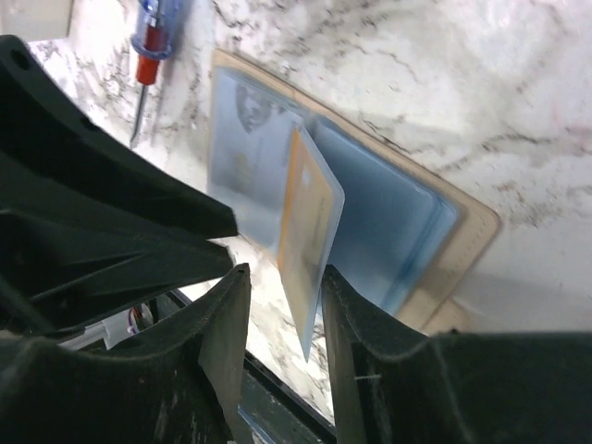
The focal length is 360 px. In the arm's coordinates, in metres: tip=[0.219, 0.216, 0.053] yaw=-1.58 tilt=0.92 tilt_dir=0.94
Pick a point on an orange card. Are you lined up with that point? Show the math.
Orange card: at (305, 231)
Where the gripper would land if it went straight down: (306, 262)
Error right in the image: about -0.002 m
Error up in the image: about 0.014 m
Image right, in the arm's axes = (cos(yaw), sin(yaw)) = (cos(-1.58), sin(-1.58)) = (-0.009, -1.000)
Image up, in the arm's axes = (-sin(yaw), cos(yaw)) = (1.000, -0.009)
Move = error right * image right + error up * image up = -0.002 * (-0.009, -1.000) + 0.014 * (1.000, -0.009) = (0.014, 0.002) m
Target = tip + move = (0.219, 0.216) + (0.014, 0.002) = (0.233, 0.218) m
Distance to move = sqrt(0.014^2 + 0.002^2) = 0.014 m
Lined up (within 0.02 m)? 0.014 < 0.02, so yes
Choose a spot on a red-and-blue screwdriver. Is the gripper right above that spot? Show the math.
Red-and-blue screwdriver: at (153, 37)
Where the gripper would land if it went straight down: (306, 262)
Error right in the image: about -0.137 m
Error up in the image: about 0.099 m
Image right, in the arm's axes = (cos(yaw), sin(yaw)) = (cos(-1.58), sin(-1.58)) = (-0.009, -1.000)
Image up, in the arm's axes = (-sin(yaw), cos(yaw)) = (1.000, -0.009)
Move = error right * image right + error up * image up = -0.137 * (-0.009, -1.000) + 0.099 * (1.000, -0.009) = (0.100, 0.136) m
Target = tip + move = (0.219, 0.216) + (0.100, 0.136) = (0.319, 0.352) m
Distance to move = sqrt(0.100^2 + 0.136^2) = 0.169 m
Lined up (within 0.02 m)? 0.169 >= 0.02, so no
